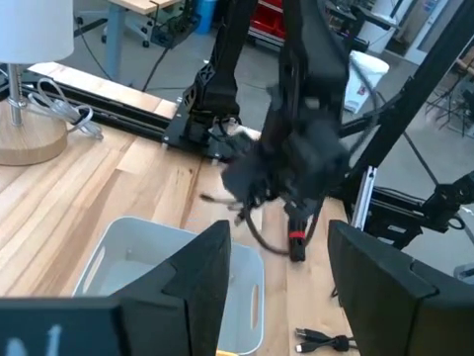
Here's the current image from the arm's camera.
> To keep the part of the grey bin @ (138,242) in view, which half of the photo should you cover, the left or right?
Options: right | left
right
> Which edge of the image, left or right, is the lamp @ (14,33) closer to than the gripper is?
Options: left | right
left
